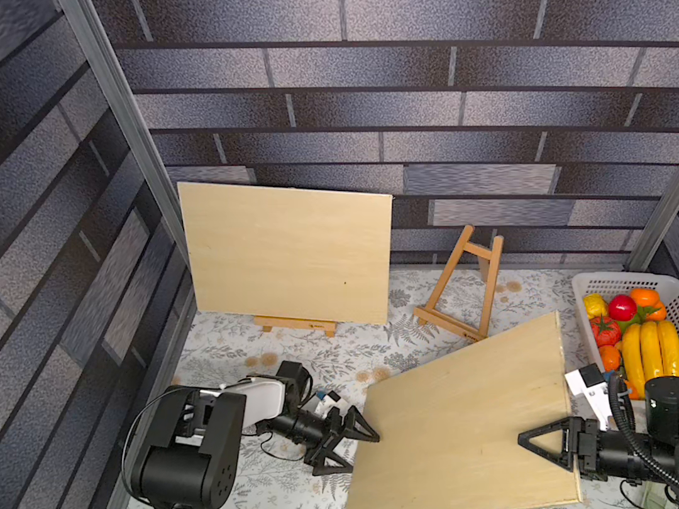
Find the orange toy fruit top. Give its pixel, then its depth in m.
(648, 298), 1.036 m
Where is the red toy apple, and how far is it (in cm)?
(622, 308), 101.9 cm
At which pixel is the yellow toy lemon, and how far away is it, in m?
(595, 306), 1.050 m
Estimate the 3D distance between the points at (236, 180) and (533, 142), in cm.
68.4
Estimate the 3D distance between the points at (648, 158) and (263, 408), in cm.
98.0
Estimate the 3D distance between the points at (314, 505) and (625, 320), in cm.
77.2
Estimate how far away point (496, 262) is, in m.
0.969
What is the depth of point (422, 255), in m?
1.255
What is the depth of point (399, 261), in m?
1.269
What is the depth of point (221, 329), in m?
1.109
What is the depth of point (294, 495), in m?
0.860
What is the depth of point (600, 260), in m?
1.271
